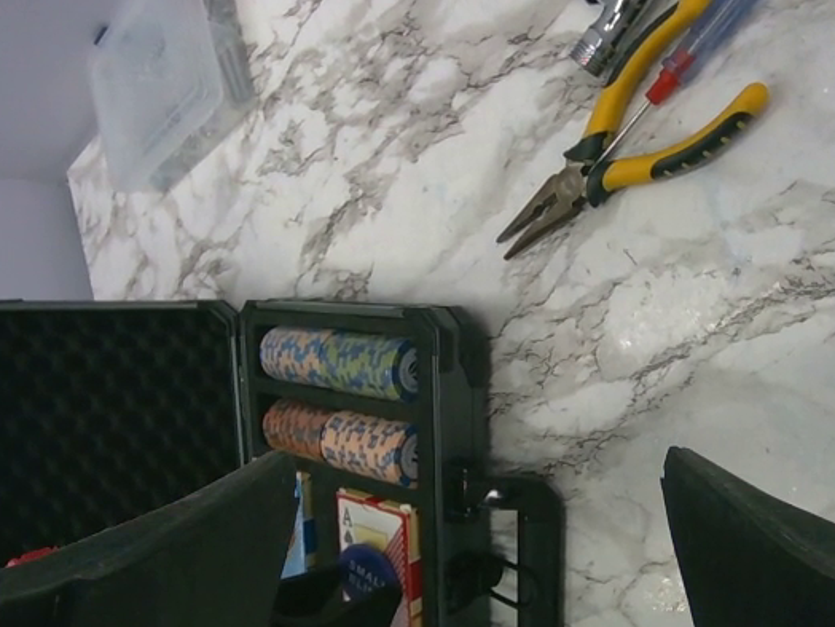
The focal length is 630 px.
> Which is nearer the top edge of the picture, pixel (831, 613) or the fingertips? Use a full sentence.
The fingertips are closer to the top edge than pixel (831, 613).
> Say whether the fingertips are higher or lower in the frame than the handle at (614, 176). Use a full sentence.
In the frame, the fingertips appear lower than the handle at (614, 176).
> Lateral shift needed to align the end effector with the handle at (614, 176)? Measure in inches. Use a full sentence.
With respect to the gripper tips, the lateral displacement of the handle at (614, 176) is 2.5 inches to the right.
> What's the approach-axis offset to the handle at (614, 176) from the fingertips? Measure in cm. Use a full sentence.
Along the gripper's pointing direction, the handle at (614, 176) lies ahead of the fingertips by 20.1 centimetres.
